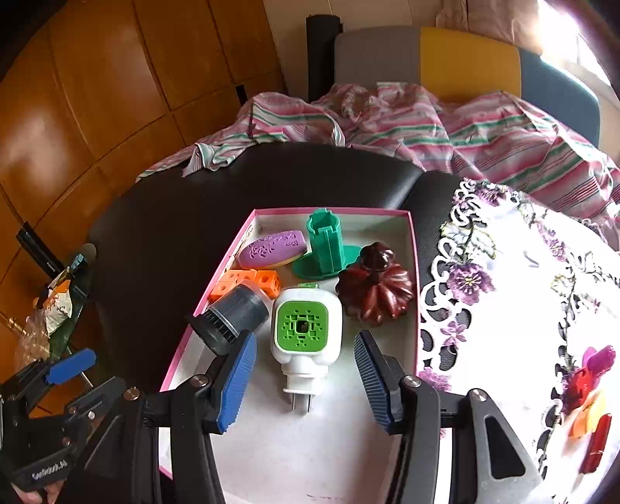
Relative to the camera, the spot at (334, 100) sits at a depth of 0.74 meters.
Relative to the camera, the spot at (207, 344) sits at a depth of 0.16 meters.
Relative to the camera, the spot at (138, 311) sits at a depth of 0.27 meters.
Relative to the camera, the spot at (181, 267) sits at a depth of 0.30 meters.
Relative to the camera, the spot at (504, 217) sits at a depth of 0.24 meters.
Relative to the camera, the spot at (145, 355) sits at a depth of 0.22 meters.
